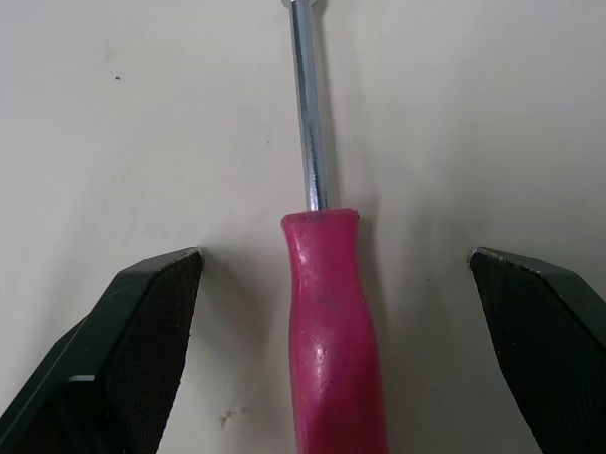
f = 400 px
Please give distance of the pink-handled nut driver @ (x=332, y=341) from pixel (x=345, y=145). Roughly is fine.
5 cm or so.
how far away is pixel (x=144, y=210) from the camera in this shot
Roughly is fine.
The depth is 10 cm.
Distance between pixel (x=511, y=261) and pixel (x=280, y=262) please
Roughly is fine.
It comes to 5 cm.
